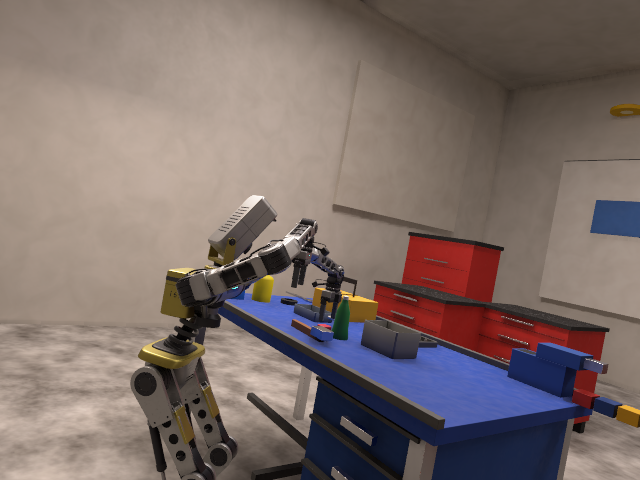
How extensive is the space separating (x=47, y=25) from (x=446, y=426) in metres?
4.821

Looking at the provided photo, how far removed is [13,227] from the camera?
4.265 metres

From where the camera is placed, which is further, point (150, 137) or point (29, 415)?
point (150, 137)

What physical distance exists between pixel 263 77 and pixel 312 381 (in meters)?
3.592

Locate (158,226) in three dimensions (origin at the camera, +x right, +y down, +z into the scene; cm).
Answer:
(-177.8, -14.9, 503.4)

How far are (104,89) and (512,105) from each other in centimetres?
688.4

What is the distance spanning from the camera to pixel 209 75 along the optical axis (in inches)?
203.47

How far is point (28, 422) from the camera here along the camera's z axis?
8.603 feet

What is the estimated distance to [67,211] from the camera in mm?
4506

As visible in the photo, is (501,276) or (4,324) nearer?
(4,324)

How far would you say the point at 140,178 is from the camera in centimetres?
486.7

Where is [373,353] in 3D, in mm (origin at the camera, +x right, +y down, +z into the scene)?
(238, 505, 2036)

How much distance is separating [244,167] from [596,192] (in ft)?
17.226

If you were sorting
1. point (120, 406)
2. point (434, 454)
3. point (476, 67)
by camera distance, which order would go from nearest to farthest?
point (434, 454) < point (120, 406) < point (476, 67)

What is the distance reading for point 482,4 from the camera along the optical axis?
228.93 inches

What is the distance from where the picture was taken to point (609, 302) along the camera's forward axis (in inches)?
257.35

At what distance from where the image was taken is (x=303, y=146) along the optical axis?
5.998m

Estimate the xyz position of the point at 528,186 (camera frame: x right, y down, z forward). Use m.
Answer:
(3.598, -0.923, 7.890)

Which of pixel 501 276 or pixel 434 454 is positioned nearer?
pixel 434 454

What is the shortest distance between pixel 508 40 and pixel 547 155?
2.127 meters

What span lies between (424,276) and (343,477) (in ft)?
14.530

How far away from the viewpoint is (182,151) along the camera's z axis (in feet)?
16.703

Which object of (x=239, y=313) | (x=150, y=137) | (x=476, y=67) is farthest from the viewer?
(x=476, y=67)
